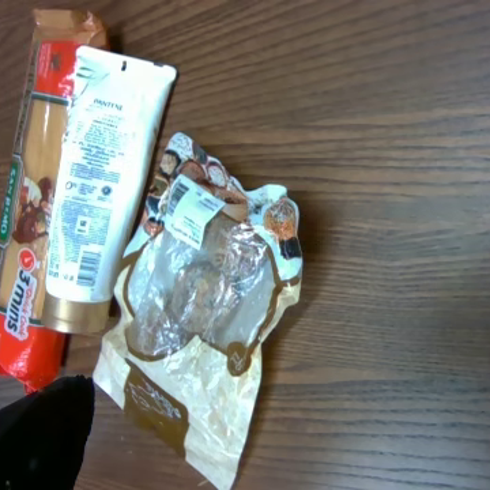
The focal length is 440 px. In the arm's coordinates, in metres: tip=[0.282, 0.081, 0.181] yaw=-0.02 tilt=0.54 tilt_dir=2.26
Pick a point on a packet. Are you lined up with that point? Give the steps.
Packet: at (207, 283)
Spot straight below the gripper: (416, 292)
Gap right in the image ≈ -0.132 m
Gap up in the image ≈ 0.002 m
Image right, in the arm's axes = (cos(yaw), sin(yaw)) = (cos(-0.02), sin(-0.02)) = (1.000, -0.020)
Image up, in the arm's axes = (-sin(yaw), cos(yaw)) = (0.020, 1.000)
Move = gap right * image right + gap up * image up = -0.132 * (1.000, -0.020) + 0.002 * (0.020, 1.000) = (-0.132, 0.005) m
Target = tip + move = (0.282, 0.081) + (-0.132, 0.005) = (0.150, 0.086) m
Length of the move = sqrt((-0.132)^2 + 0.005^2) = 0.132 m
Lined up (within 0.02 m)? 0.132 >= 0.02, so no
